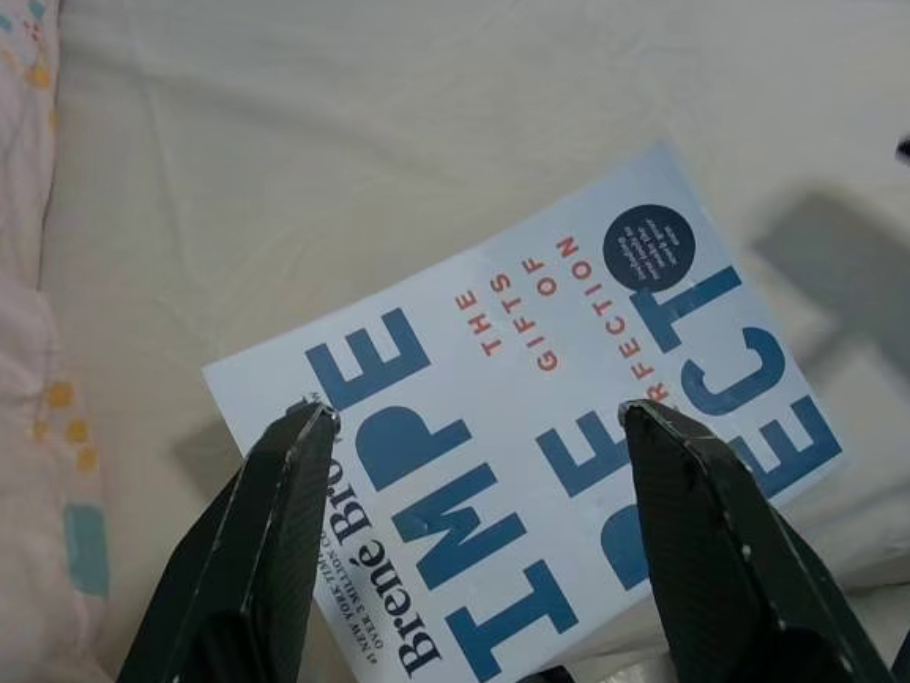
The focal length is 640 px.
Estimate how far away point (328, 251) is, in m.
0.33
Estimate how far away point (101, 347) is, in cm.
30.5
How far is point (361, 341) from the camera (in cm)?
24.0
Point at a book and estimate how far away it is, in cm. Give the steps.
Position in the image: (481, 549)
Opposite edges: (440, 264), (625, 612)
Apparent size = √((625 - 440)² + (612 - 264)²) = 394 px
Real size ≈ 14.7 cm
Distance = focal length · real size / apparent size = 640 · 14.7 / 394 = 23.9 cm
